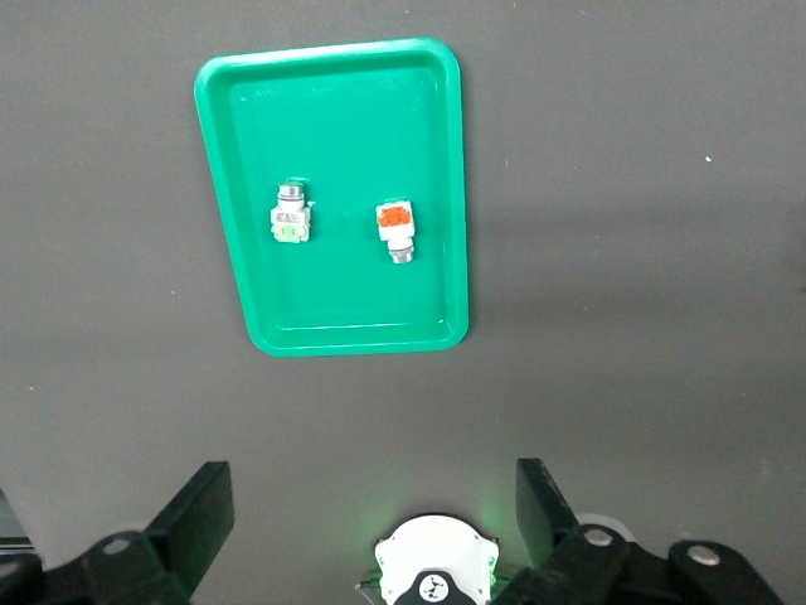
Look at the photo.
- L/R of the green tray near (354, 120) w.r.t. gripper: left
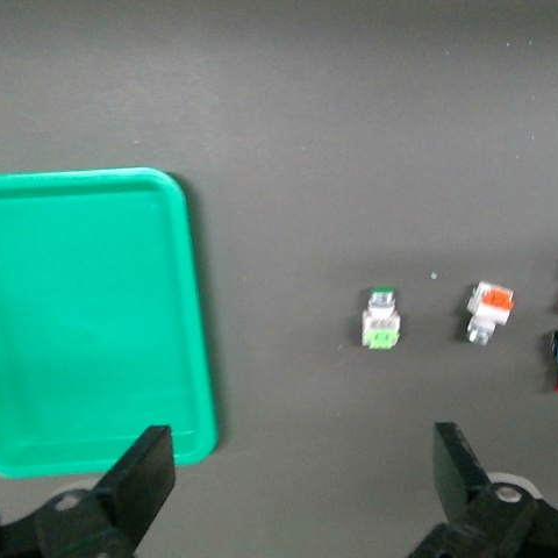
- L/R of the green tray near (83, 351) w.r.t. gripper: left
